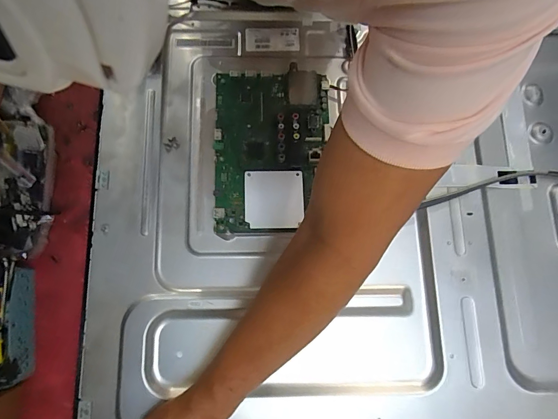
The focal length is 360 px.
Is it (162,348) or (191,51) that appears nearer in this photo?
(162,348)

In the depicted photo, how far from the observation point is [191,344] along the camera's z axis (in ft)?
1.381

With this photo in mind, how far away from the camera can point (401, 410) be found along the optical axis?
0.425 m

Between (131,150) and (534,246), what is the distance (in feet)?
1.776

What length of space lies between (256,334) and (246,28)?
423mm

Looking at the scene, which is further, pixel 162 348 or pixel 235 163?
pixel 235 163

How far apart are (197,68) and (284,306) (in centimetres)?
36.3

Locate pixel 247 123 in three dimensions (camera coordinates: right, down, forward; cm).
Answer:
(-4.3, -11.5, 48.0)

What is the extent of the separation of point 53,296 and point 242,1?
47.4cm

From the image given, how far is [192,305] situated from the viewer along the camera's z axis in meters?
0.432

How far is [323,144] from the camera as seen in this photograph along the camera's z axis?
472mm

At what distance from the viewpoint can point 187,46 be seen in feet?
1.666

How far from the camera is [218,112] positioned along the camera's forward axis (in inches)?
18.99

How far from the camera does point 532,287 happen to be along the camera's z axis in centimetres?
47.5

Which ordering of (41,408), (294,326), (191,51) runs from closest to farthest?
(294,326) < (41,408) < (191,51)

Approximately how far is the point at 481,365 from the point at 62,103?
635 millimetres

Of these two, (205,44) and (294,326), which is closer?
(294,326)

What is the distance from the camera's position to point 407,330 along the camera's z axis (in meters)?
0.449

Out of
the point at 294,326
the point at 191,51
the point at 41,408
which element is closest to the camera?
the point at 294,326

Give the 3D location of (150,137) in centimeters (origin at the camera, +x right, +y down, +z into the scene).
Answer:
(-17.4, -9.7, 47.4)

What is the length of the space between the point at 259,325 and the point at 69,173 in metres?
0.345

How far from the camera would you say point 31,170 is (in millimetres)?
416

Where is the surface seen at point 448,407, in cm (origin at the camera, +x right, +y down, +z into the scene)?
(19.3, 22.7, 42.7)
